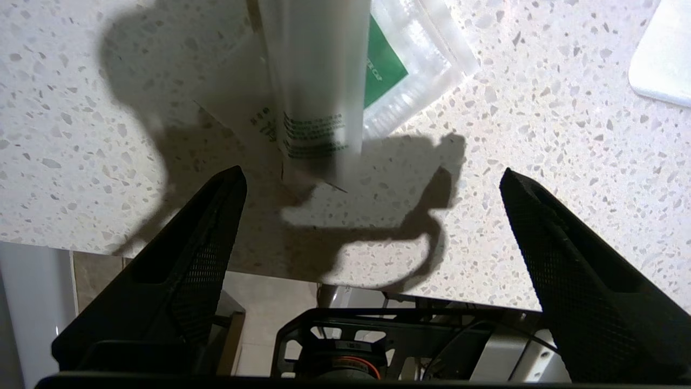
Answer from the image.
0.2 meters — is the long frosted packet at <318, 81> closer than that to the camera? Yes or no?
yes
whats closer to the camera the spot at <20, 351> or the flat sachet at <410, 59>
the flat sachet at <410, 59>
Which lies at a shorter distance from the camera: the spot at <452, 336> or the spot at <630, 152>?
the spot at <630, 152>
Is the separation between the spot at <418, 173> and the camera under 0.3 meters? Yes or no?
yes
